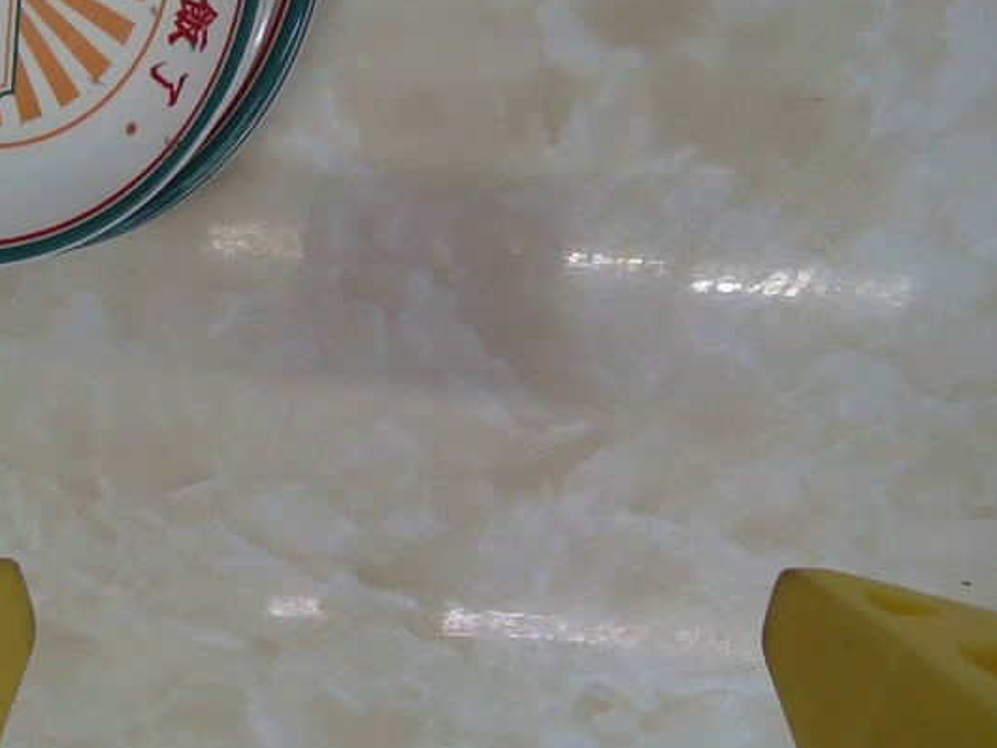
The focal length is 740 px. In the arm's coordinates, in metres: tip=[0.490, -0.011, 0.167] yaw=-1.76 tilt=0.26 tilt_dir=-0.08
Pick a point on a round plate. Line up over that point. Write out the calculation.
Round plate: at (23, 42)
Going straight down, the gripper lands at: (409, 345)
Gap right in the image ≈ -0.105 m
Gap up in the image ≈ 0.089 m
Image right, in the arm's axes = (cos(yaw), sin(yaw)) = (cos(-1.76), sin(-1.76)) = (-0.188, -0.982)
Image up, in the arm's axes = (-sin(yaw), cos(yaw)) = (0.982, -0.188)
Move = gap right * image right + gap up * image up = -0.105 * (-0.188, -0.982) + 0.089 * (0.982, -0.188) = (0.107, 0.086) m
New position = tip + move = (0.490, -0.011) + (0.107, 0.086) = (0.597, 0.075) m
Length of the move = sqrt(0.107^2 + 0.086^2) = 0.137 m
Lined up before moving (within 0.02 m)? 0.137 >= 0.02, so no
